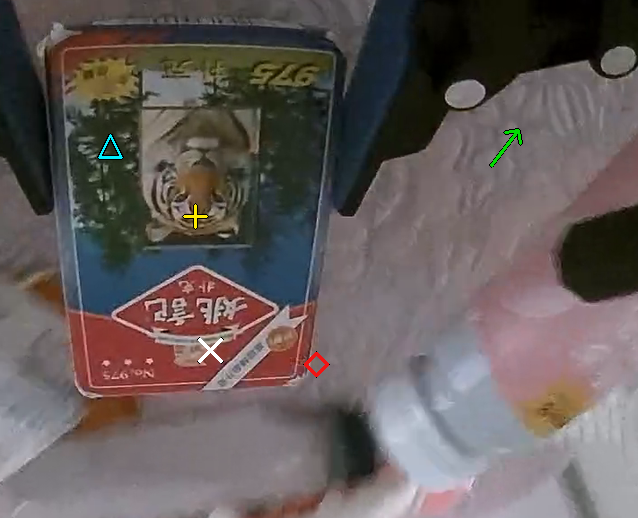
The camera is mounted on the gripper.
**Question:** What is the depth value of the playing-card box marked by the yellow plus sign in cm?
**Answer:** ~11.0 centimeters

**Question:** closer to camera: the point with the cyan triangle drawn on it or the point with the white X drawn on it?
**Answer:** the point with the cyan triangle drawn on it

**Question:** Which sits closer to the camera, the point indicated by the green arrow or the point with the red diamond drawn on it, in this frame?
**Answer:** the point indicated by the green arrow

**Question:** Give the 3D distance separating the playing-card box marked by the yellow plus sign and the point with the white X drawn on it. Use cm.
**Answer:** ~3.4 centimeters

